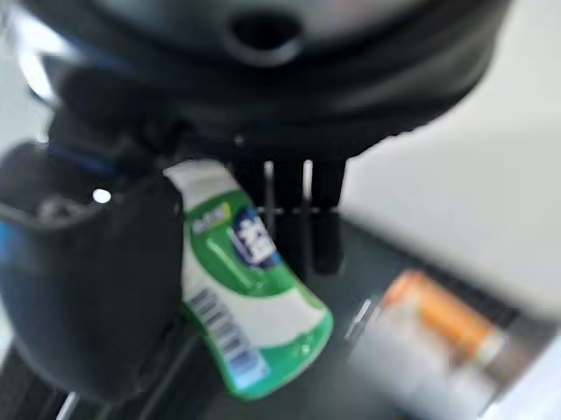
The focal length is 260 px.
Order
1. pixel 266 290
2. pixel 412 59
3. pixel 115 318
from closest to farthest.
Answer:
pixel 412 59, pixel 115 318, pixel 266 290

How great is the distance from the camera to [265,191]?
0.387 feet

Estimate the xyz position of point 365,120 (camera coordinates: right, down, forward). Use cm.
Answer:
(1.8, -2.1, 5.6)

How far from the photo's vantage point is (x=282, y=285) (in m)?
0.097

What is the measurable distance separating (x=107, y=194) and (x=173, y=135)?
0.020m

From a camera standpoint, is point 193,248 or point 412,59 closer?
point 412,59

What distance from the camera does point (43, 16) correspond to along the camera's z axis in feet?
0.139

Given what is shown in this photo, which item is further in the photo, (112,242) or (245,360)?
(245,360)

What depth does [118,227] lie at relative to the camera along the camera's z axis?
62 mm

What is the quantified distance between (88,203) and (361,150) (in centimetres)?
6.9

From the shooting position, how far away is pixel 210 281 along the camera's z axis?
88mm

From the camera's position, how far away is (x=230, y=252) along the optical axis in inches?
3.50

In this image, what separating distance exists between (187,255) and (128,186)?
0.099ft

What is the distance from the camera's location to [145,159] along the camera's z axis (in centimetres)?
6.3

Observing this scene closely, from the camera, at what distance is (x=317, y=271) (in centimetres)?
12.1

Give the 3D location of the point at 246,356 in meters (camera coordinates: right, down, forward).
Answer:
(-0.012, 0.050, 0.096)

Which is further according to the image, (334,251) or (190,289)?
(334,251)

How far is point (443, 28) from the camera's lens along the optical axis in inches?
1.72

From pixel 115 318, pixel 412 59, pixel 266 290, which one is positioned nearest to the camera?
pixel 412 59

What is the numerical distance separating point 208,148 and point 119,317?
50mm

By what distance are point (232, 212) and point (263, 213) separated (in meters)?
0.031

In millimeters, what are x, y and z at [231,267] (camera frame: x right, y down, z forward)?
(-16, 16, 89)
